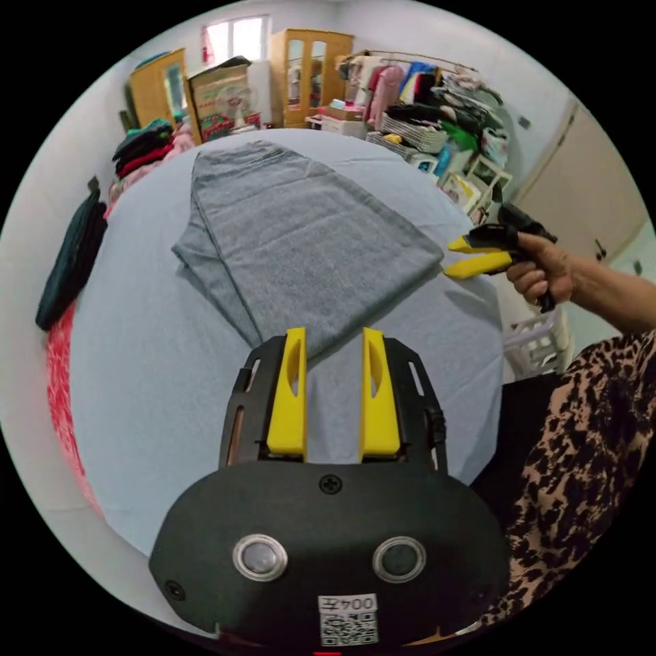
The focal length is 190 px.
Comparing how far pixel (x=369, y=199) and pixel (x=414, y=444) are from the camera, the farther is pixel (x=369, y=199).
In camera coordinates, pixel (x=255, y=249) has a depth of 9.1 inches.
As for pixel (x=457, y=225) and pixel (x=478, y=215), the farther away is pixel (x=478, y=215).
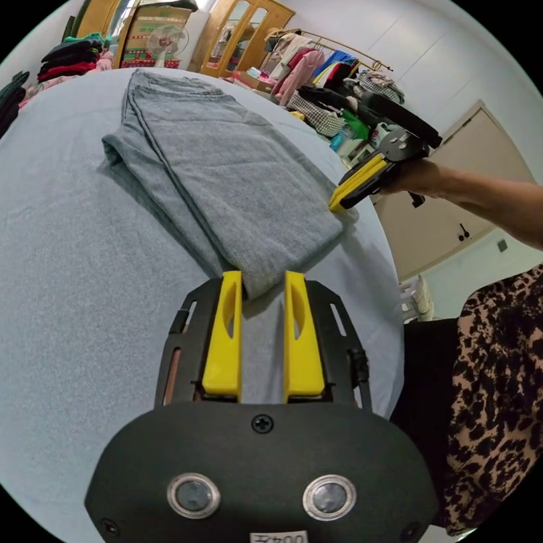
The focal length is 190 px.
Comparing how far pixel (x=292, y=214) and pixel (x=298, y=373) are from the camera, the farther is pixel (x=292, y=214).
In camera coordinates, pixel (x=402, y=332) has a depth of 10.8 inches.
As for pixel (x=303, y=109) and pixel (x=311, y=342), the farther away is pixel (x=303, y=109).
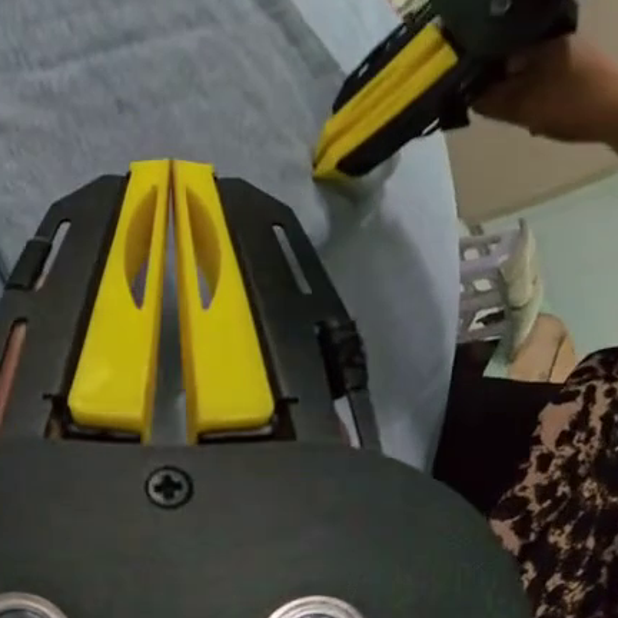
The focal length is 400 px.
Comparing how far pixel (x=475, y=421) and pixel (x=365, y=315) are from the camera, the farther is pixel (x=475, y=421).
In camera coordinates, pixel (x=73, y=328) has a depth of 2.7 inches.
As for pixel (x=399, y=232) and pixel (x=511, y=199), the farther away is pixel (x=511, y=199).
